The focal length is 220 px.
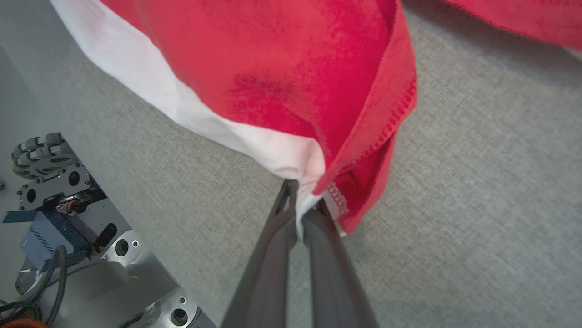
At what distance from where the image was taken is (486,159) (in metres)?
0.090

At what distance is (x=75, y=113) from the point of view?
14.0 cm

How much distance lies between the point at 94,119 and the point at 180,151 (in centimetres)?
6.9

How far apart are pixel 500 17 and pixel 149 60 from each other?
162 mm

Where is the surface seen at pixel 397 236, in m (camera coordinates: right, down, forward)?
(0.045, 0.031, 0.095)

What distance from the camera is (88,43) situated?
0.393 ft

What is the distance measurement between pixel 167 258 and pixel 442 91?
154 mm

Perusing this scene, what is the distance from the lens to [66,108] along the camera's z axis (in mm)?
141

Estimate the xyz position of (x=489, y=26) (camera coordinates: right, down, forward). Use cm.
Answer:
(8.6, -5.9, 9.3)

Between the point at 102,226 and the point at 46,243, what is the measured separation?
0.288 feet

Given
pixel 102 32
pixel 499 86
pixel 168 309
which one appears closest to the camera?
pixel 499 86

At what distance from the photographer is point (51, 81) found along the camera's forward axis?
0.145 meters

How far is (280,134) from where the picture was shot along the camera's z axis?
0.103 meters

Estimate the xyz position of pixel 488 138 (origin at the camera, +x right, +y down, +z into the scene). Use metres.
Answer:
(0.081, -0.010, 0.090)

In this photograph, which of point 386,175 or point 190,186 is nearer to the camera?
point 386,175

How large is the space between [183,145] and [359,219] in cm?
9.5

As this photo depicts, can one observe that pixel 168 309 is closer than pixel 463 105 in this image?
No

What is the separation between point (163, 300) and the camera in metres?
0.295

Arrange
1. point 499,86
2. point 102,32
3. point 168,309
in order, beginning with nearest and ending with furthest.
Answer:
1. point 499,86
2. point 102,32
3. point 168,309

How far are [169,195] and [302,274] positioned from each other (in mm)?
81

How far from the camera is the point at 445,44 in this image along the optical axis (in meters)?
0.096

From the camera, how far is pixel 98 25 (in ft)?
0.394

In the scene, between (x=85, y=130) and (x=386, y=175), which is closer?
(x=386, y=175)
